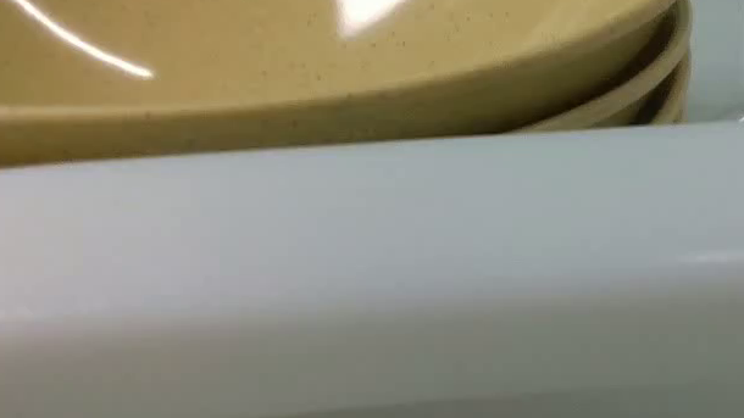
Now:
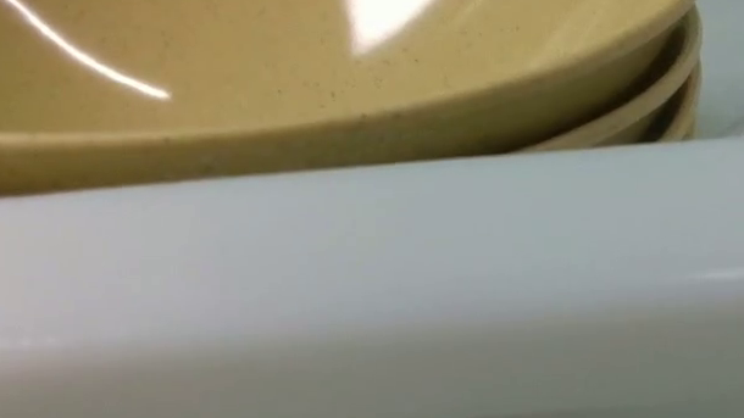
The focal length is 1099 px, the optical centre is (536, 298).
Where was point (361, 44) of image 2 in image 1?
[348, 27]
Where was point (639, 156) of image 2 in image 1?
[633, 138]
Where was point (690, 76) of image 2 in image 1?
[681, 62]
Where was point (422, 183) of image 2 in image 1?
[413, 162]
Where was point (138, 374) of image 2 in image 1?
[125, 350]
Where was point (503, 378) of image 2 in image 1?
[493, 358]
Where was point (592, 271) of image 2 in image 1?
[583, 251]
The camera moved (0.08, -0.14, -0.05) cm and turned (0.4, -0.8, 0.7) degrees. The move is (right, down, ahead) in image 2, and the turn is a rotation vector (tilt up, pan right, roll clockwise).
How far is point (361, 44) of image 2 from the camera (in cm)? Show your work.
In image 1: (348, 27)
Lens distortion: small
Corrected for the turn = (348, 27) rotated by (-0.4, 0.8, -0.7) degrees = (361, 38)
Parallax in y = 38 - 44 = -6 px, too small to triangulate
Estimated depth ≈ 32.4 cm
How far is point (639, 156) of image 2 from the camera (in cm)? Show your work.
In image 1: (633, 138)
Lens distortion: small
Corrected for the turn = (633, 138) rotated by (-0.4, 0.8, -0.7) degrees = (646, 144)
Parallax in y = 144 - 156 = -12 px
Pixels from centre = 144 - 298 = -154 px
Depth = (focal length × move down - pixels from centre × move ahead) / parallax = (1099 × (-0.14) - (-154) × (-0.05)) / (-12) = (-153.86 - 7.7) / (-12) = -161.56 / (-12) = 13.5 cm
